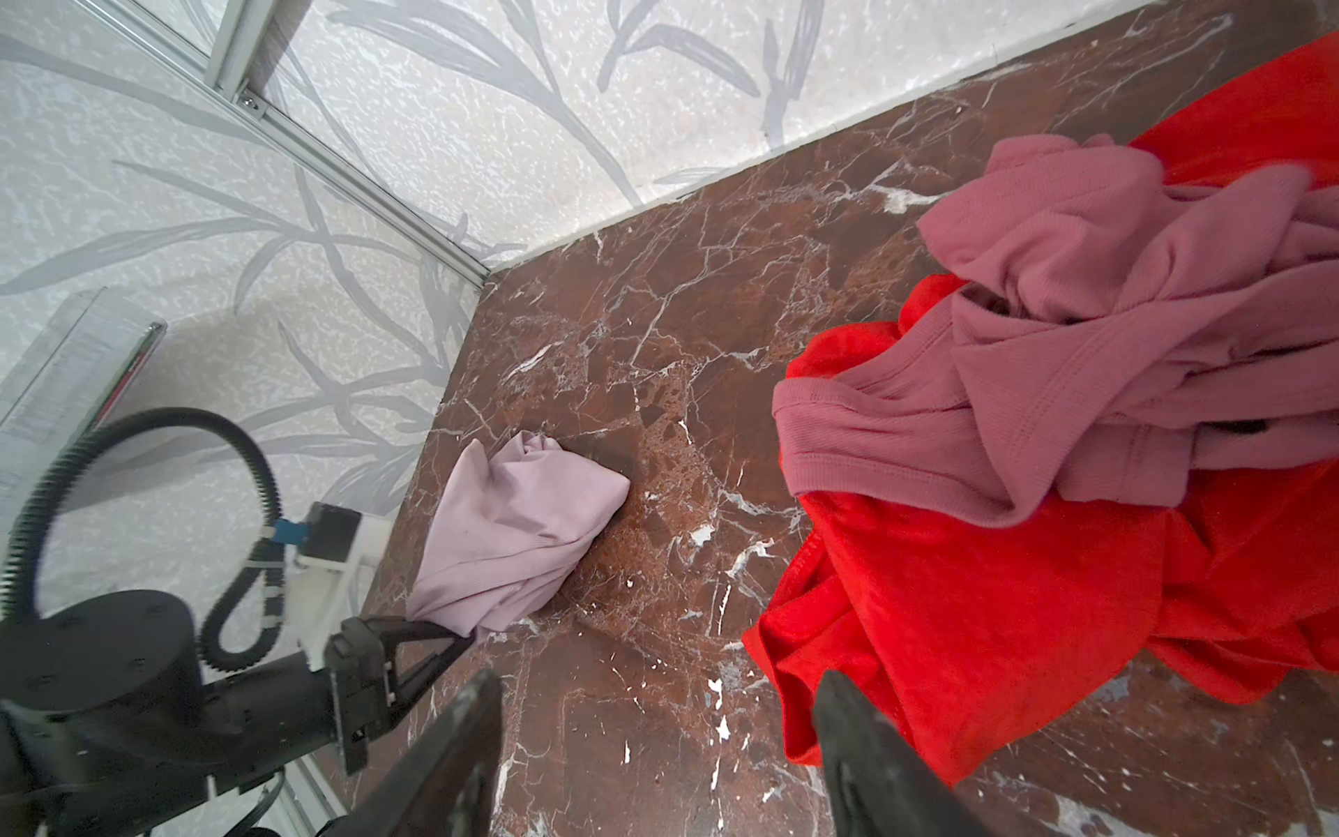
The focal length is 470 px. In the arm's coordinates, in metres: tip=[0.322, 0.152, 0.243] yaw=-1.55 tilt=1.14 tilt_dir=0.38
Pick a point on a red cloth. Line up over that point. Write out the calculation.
Red cloth: at (978, 626)
Where the gripper would land: (912, 709)
Error right in the picture: about 0.048 m
Error up in the picture: about 0.027 m
Picture right, in the arm's axes = (cos(yaw), sin(yaw)) = (cos(-1.55), sin(-1.55)) = (0.021, -1.000)
Picture up, in the arm's axes = (-sin(yaw), cos(yaw)) = (1.000, 0.021)
Move = error right * picture right + error up * picture up = 0.048 * (0.021, -1.000) + 0.027 * (1.000, 0.021) = (0.028, -0.047) m
Goal = tip + move = (0.322, 0.152) + (0.028, -0.047) = (0.350, 0.105) m
Distance to move = sqrt(0.028^2 + (-0.047)^2) = 0.055 m
Lined up before moving (within 0.02 m)? 0.055 >= 0.02, so no
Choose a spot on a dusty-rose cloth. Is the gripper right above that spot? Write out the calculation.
Dusty-rose cloth: at (1132, 353)
Where the gripper would land: (912, 709)
Error right in the picture: about 0.128 m
Error up in the picture: about 0.106 m
Picture right, in the arm's axes = (cos(yaw), sin(yaw)) = (cos(-1.55), sin(-1.55)) = (0.021, -1.000)
Picture up, in the arm's axes = (-sin(yaw), cos(yaw)) = (1.000, 0.021)
Move = error right * picture right + error up * picture up = 0.128 * (0.021, -1.000) + 0.106 * (1.000, 0.021) = (0.109, -0.126) m
Goal = tip + move = (0.322, 0.152) + (0.109, -0.126) = (0.431, 0.026) m
Distance to move = sqrt(0.109^2 + (-0.126)^2) = 0.167 m
Lined up (within 0.02 m)? 0.167 >= 0.02, so no
